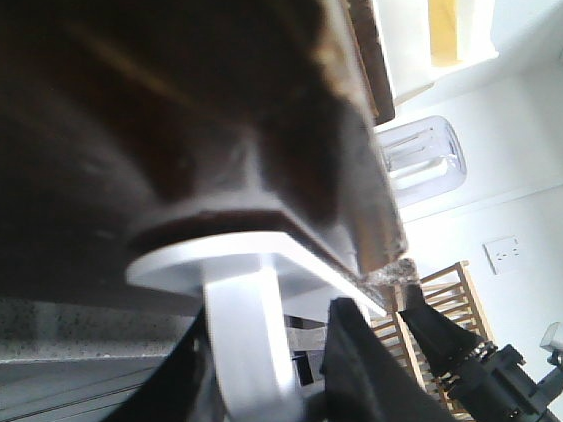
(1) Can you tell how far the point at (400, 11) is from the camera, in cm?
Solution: 28.3 centimeters
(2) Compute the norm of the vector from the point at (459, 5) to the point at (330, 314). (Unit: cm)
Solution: 25.9 centimeters
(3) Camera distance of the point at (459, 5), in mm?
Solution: 298 millimeters
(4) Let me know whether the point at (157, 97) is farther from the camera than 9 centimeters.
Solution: nope
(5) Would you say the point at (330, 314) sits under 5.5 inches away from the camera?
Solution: yep
